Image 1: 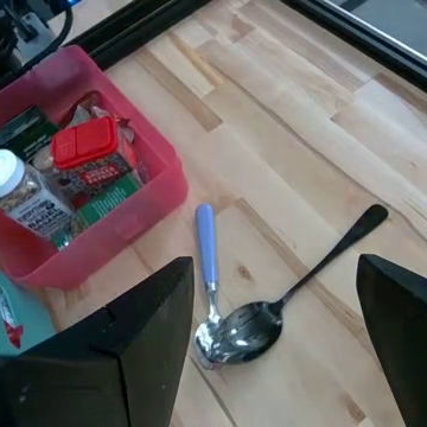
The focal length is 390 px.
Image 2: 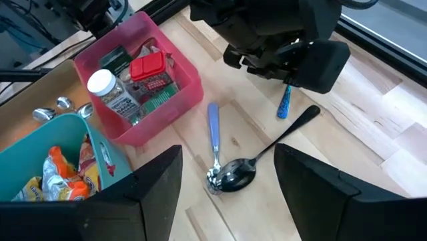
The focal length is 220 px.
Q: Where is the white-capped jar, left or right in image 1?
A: left
